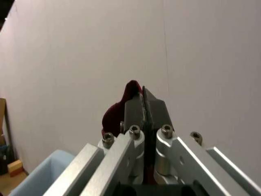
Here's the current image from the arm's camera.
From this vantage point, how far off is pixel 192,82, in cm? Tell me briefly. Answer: Depth: 54.3 cm.
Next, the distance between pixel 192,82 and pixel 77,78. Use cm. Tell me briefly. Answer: Straight line: 83.5 cm.
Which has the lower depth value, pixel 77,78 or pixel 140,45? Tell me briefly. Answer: That's pixel 140,45.
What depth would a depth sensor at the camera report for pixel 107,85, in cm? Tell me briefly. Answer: 84.5 cm from the camera.
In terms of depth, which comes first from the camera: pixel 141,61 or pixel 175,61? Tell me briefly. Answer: Pixel 175,61, it seems.
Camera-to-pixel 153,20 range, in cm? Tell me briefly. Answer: 61.1 cm.
